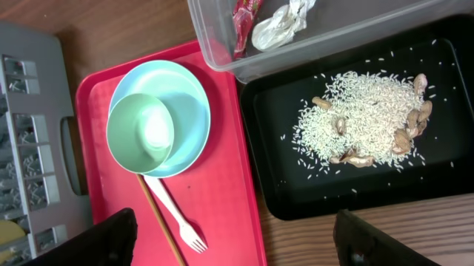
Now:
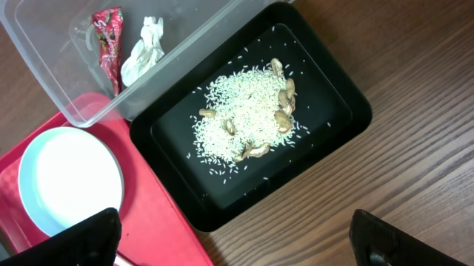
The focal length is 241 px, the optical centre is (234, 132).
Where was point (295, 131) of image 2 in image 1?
[409, 156]
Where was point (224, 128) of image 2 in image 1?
[333, 125]
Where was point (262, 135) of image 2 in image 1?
[371, 147]
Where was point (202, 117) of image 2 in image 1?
[314, 105]
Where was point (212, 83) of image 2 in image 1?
[338, 75]
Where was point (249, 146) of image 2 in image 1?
[353, 153]
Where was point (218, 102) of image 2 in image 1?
[338, 96]
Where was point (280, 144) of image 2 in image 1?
[386, 163]
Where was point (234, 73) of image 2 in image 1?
[367, 74]
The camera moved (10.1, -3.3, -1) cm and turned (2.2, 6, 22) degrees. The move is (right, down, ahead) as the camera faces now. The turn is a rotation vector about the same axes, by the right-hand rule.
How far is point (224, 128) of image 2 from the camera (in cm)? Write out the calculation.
Same point in image 1: (333, 125)
Lens distortion: small
Without the rotation = (333, 125) rotated by (-2.2, -6, -22) degrees = (297, 104)
Shift in x = 297 − 224 = 73 px
Pixels from centre = 297 − 234 = 63 px
Depth = (focal length × move right − pixels from centre × move ahead) / shift = (241 × 10.1 − 63 × (-1)) / 73 = (2434.1 − (-63)) / 73 = 2497.1 / 73 = 34.2 cm
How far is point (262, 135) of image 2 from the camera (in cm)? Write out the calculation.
Same point in image 1: (371, 147)
Lens distortion: small
Without the rotation = (371, 147) rotated by (-2.2, -6, -22) degrees = (337, 110)
Shift in x = 337 − 262 = 75 px
Pixels from centre = 337 − 234 = 103 px
Depth = (focal length × move right − pixels from centre × move ahead) / shift = (241 × 10.1 − 103 × (-1)) / 75 = (2434.1 − (-103)) / 75 = 2537.1 / 75 = 33.8 cm
